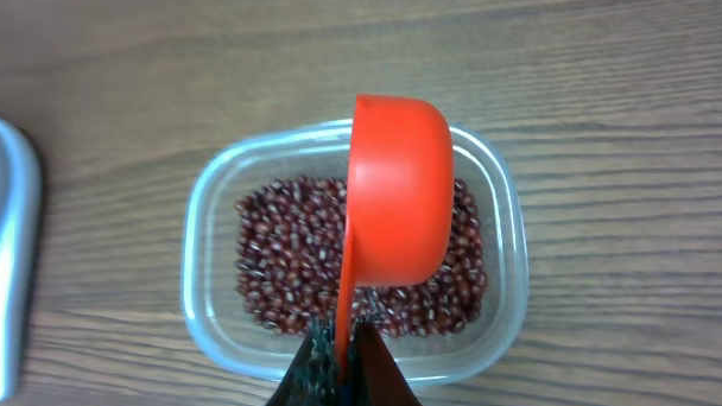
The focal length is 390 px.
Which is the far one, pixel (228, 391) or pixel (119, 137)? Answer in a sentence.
In this photo, of pixel (228, 391) and pixel (119, 137), the more distant one is pixel (119, 137).

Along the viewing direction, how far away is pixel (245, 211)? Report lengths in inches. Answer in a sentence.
The distance from the camera to pixel (245, 211) is 8.7 in.

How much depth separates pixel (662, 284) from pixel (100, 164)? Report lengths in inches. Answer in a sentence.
From the camera, pixel (100, 164) is more distant than pixel (662, 284) by 3.6 in.

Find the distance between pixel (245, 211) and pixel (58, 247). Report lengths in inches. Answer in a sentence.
The real-world distance between pixel (245, 211) and pixel (58, 247) is approximately 7.4 in.

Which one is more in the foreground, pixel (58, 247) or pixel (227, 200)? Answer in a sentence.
Comparing pixel (58, 247) with pixel (227, 200), the nearer to the camera is pixel (227, 200).

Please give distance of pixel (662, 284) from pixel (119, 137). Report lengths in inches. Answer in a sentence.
A string stretched from pixel (662, 284) to pixel (119, 137) would measure 15.0 in.

